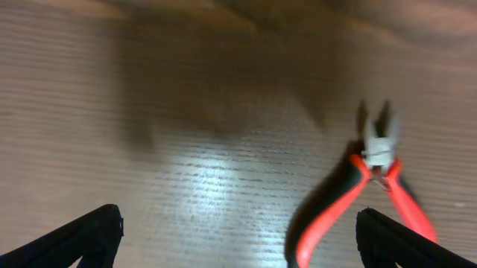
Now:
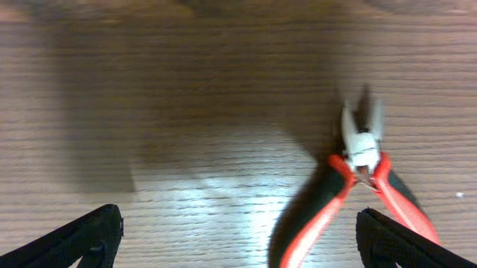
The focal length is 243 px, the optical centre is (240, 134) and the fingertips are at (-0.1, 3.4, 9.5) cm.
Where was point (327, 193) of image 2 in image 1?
[344, 187]
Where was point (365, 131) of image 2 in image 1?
[383, 136]
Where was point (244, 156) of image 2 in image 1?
[278, 147]
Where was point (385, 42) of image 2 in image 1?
[406, 67]
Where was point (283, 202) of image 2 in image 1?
[306, 190]
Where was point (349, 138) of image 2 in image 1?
[369, 140]
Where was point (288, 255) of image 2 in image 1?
[304, 240]
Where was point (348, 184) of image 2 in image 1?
[363, 180]
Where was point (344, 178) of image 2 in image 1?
[361, 175]
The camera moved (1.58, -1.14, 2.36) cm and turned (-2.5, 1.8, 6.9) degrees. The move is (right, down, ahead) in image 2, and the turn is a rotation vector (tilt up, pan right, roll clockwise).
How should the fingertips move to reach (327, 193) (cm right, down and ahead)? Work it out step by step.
Match in image 1: (344, 187)
Lens distortion: small
With the camera's turn undone = (344, 187) rotated by (2.5, -1.8, -6.9) degrees = (339, 163)
Parallax in y = 163 − 193 = -30 px
Pixels from centre = 163 − 134 = 29 px
Depth = (focal length × move down − pixels from centre × move ahead) ÷ parallax = (243 × (-1.14) − 29 × 2.36) ÷ (-30) = (-277.02 − 68.44) ÷ (-30) = -345.46 ÷ (-30) = 11.5 cm
Right of the camera = (x − centre x) × depth ÷ focal length = (327 − 240) × 11.5 ÷ 243 = 4.1 cm
Down from the camera = (y − centre y) × depth ÷ focal length = (193 − 134) × 11.5 ÷ 243 = 2.8 cm
From the fingertips = (right, down, depth) − fingertips = (4.1, 2.8, 11.5) − (-0.1, 3.4, 9.5) = (4.2, -0.6, 2.0) cm
Is that point where the fingertips would close? no
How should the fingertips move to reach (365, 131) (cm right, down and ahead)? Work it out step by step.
Match in image 1: (383, 136)
Lens distortion: small
With the camera's turn undone = (383, 136) rotated by (2.5, -1.8, -6.9) degrees = (372, 109)
Parallax in y = 109 − 131 = -22 px
Pixels from centre = 109 − 134 = -25 px
Depth = (focal length × move down − pixels from centre × move ahead) ÷ parallax = (243 × (-1.14) − (-25) × 2.36) ÷ (-22) = (-277.02 − (-59)) ÷ (-22) = -218.02 ÷ (-22) = 9.9 cm
Right of the camera = (x − centre x) × depth ÷ focal length = (365 − 240) × 9.9 ÷ 243 = 5.1 cm
Down from the camera = (y − centre y) × depth ÷ focal length = (131 − 134) × 9.9 ÷ 243 = -0.1 cm
From the fingertips = (right, down, depth) − fingertips = (5.1, -0.1, 9.9) − (-0.1, 3.4, 9.5) = (5.2, -3.5, 0.4) cm
Is that point where the fingertips would close? no
